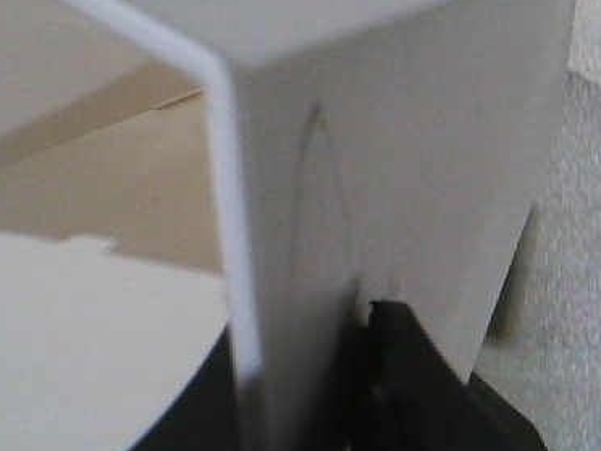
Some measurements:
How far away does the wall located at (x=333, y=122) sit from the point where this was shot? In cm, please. approximately 9.2 cm
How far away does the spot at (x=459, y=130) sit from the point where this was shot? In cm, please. approximately 15.9 cm
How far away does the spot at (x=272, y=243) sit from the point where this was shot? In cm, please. approximately 8.2 cm
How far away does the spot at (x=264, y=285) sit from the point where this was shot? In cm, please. approximately 8.1 cm
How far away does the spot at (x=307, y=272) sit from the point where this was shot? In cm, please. approximately 9.2 cm
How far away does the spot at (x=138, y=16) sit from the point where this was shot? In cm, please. approximately 7.7 cm
